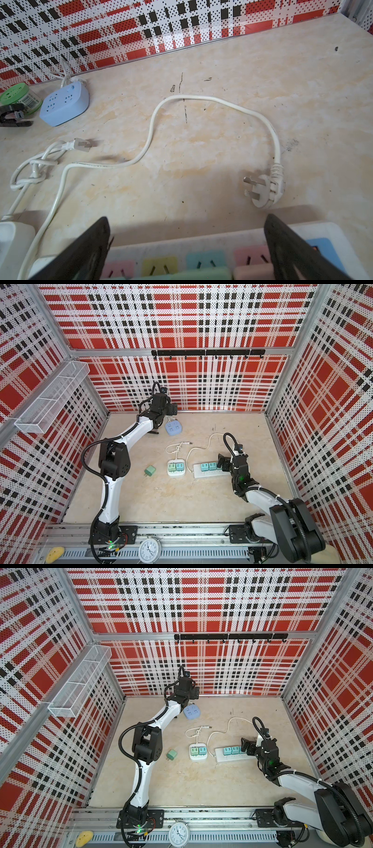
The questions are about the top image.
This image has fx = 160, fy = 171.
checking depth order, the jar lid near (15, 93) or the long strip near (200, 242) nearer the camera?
the long strip
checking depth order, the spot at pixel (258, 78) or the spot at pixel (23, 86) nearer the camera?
the spot at pixel (258, 78)
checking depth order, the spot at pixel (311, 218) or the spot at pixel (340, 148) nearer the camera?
the spot at pixel (311, 218)
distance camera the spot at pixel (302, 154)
7.8 in
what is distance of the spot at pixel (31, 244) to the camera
8.1 in
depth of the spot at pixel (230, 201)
7.4 in
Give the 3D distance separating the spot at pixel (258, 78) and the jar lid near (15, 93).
22.3 in
